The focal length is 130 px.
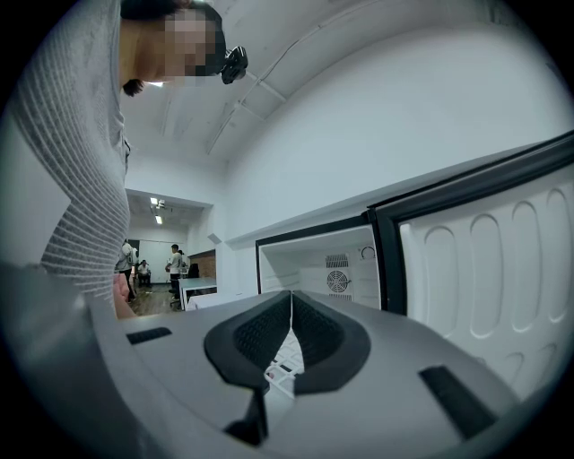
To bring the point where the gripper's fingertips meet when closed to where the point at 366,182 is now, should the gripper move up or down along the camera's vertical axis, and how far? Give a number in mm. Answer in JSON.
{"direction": "up", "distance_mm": 334}

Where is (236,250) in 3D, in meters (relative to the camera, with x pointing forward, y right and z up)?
(2.147, -0.904, -0.411)

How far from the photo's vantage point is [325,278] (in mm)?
510

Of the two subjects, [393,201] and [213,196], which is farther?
[213,196]

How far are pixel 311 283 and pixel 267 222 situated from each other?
979 millimetres

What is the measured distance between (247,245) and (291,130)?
1.599 metres

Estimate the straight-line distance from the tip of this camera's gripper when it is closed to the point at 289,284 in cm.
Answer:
46.8

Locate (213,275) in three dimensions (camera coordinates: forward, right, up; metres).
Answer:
(2.981, -1.919, -1.230)

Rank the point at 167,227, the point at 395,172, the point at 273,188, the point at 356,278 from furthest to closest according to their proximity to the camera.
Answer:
the point at 167,227 → the point at 273,188 → the point at 395,172 → the point at 356,278

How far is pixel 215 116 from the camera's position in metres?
1.746

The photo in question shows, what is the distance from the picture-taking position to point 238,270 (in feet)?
6.798

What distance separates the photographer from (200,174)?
2187 millimetres

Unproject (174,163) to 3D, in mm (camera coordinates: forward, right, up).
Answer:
(1857, -2068, 1107)

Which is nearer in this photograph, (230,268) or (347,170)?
(347,170)

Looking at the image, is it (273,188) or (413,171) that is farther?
(273,188)

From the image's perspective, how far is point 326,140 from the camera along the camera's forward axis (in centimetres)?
101.9

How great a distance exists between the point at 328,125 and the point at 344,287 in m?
1.250

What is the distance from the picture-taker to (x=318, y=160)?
1.059 meters

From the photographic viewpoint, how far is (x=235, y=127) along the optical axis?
74.15 inches

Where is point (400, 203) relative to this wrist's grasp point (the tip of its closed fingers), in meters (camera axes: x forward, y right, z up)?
(0.047, 0.155, 0.084)

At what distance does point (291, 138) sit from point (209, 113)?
168.0 cm

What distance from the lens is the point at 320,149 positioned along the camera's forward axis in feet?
3.455

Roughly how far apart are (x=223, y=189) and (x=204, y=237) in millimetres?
1764

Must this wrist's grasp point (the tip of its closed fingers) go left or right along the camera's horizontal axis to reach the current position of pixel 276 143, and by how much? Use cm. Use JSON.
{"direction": "left", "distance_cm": 16.4}

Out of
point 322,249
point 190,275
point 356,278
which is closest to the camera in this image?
point 356,278

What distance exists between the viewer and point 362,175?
2.670ft

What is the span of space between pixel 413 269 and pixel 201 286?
10.208 feet
